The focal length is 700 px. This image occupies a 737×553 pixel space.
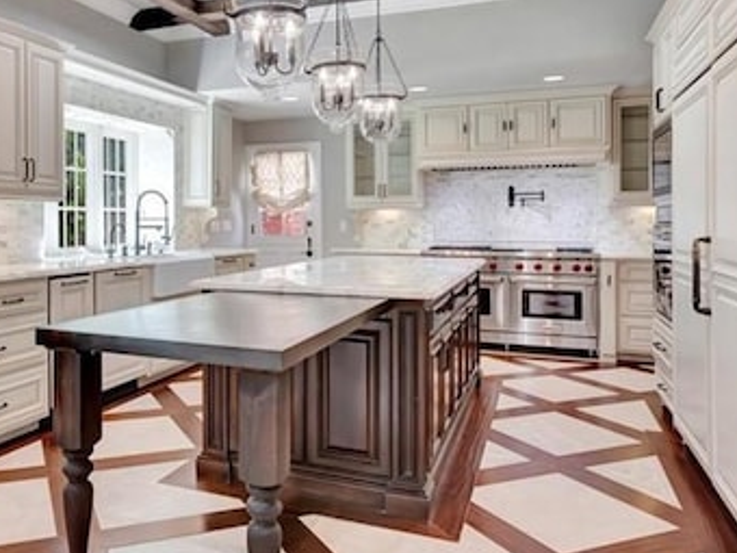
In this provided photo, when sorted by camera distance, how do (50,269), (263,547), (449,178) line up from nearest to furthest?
(263,547), (50,269), (449,178)

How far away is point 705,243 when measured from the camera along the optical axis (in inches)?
123

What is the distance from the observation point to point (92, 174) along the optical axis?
17.9ft

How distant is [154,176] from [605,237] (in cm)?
423

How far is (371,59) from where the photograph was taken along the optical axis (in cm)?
602

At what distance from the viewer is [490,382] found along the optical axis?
17.8ft

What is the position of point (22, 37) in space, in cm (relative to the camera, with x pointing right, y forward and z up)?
(-206, 390, 143)

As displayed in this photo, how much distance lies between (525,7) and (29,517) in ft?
16.8

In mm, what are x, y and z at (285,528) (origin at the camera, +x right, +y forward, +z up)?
(-334, 2706, -989)

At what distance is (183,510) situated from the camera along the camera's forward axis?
9.16 feet

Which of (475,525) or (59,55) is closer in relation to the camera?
(475,525)

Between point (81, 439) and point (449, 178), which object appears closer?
point (81, 439)

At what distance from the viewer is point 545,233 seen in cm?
712

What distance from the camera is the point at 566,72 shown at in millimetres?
6069

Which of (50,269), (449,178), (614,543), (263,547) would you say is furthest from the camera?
(449,178)

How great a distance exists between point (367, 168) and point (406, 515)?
4.82m

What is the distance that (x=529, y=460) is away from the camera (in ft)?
12.0

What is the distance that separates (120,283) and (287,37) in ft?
7.60

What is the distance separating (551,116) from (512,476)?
3.99 meters

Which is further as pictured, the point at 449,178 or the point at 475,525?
the point at 449,178

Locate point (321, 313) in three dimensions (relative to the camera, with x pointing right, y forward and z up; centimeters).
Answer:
(-16, 234, -12)

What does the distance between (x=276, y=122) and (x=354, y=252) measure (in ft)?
6.07

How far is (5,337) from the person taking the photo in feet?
11.2
